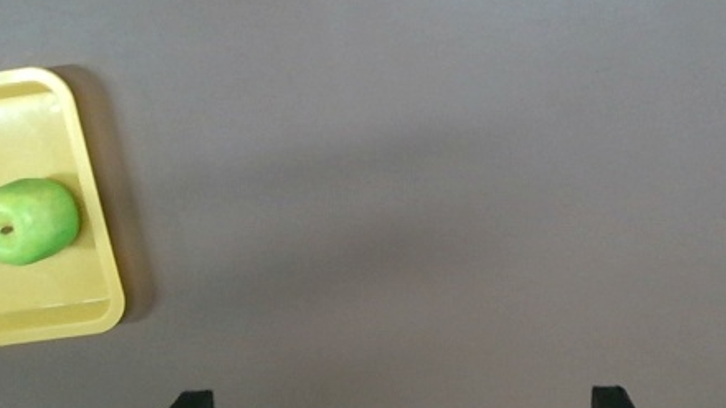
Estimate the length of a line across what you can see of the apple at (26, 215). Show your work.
Actual size ~ 7.3 cm
Edges: (13, 182), (43, 257)
Size in the image = sqrt((43 - 13)**2 + (257 - 182)**2) = 81 px
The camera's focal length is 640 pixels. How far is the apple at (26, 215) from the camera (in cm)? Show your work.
Depth = focal length * actual size / size in the image = 640 * 7.3 / 81 = 57.7 cm
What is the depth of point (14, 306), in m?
0.65
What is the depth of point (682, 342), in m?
0.64
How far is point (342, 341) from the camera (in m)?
0.65
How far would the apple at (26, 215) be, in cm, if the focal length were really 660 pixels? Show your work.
Depth = focal length * actual size / size in the image = 660 * 7.3 / 81 = 59.5 cm
